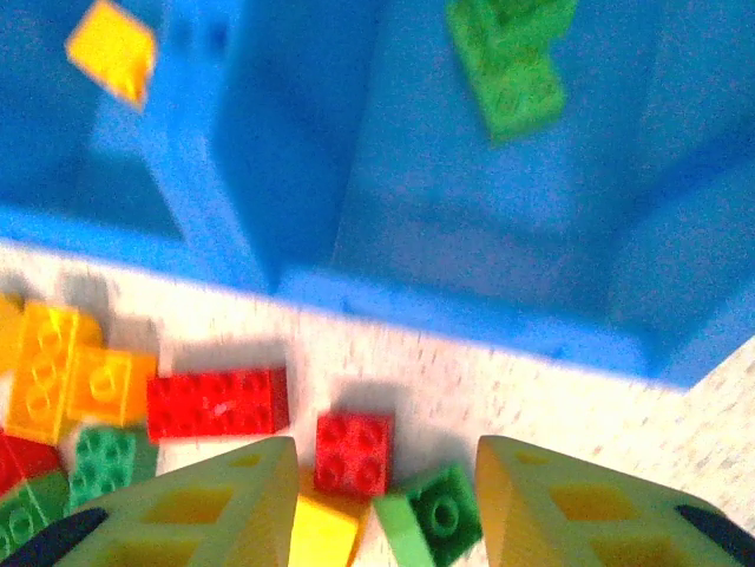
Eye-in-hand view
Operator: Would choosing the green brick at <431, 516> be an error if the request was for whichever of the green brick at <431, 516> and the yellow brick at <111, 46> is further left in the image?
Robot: yes
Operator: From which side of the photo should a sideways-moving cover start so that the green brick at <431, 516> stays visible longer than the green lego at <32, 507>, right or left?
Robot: left
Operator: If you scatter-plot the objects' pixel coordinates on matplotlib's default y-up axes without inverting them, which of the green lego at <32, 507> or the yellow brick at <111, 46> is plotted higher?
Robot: the green lego
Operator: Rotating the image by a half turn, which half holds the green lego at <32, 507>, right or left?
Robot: right
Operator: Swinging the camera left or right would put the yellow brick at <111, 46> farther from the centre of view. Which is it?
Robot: right
